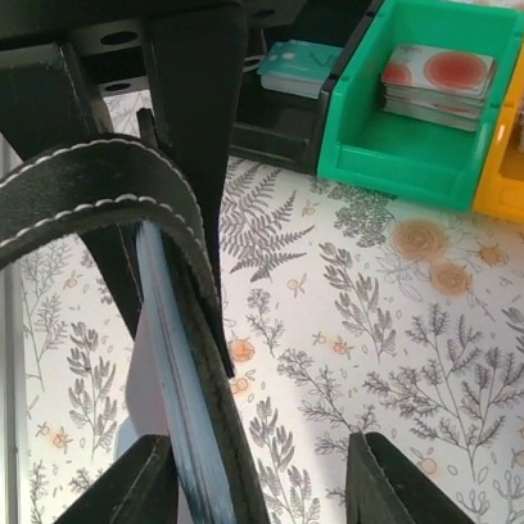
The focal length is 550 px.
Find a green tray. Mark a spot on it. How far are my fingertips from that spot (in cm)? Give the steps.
Where the fingertips would meet: pixel (269, 463), depth: about 9.5 cm
Green tray: pixel (393, 165), depth: about 41.8 cm
Forward = object depth - fingertip depth = 41.8 - 9.5 = 32.3 cm
Right of the fingertips: about 10.1 cm
Down from the fingertips: about -11.1 cm
Distance = sqrt(forward^2 + right^2 + down^2) = sqrt(32.3^2 + 10.1^2 + (-11.1)^2) = 35.6 cm
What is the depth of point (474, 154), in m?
0.393
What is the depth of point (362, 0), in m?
0.493
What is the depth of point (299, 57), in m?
0.539
